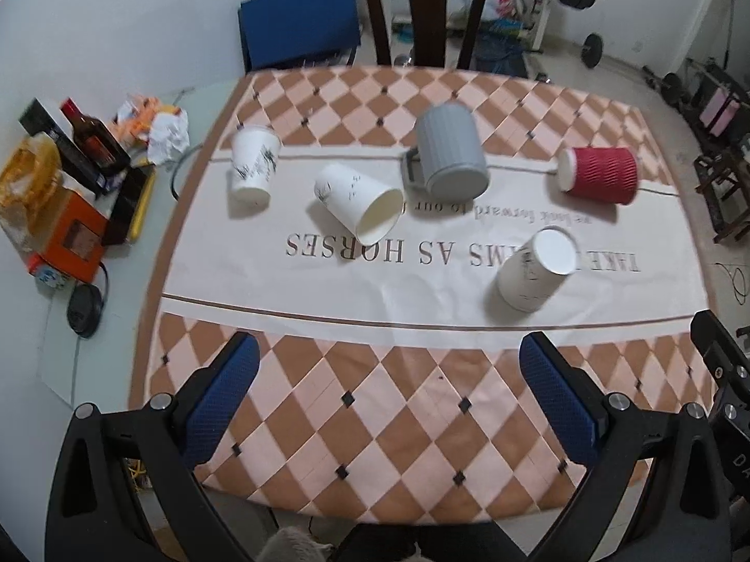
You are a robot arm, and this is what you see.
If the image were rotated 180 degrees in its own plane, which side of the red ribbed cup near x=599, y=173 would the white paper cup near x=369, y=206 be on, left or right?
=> Right.
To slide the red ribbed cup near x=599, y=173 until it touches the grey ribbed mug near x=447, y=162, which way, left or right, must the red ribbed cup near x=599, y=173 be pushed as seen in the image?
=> Left.
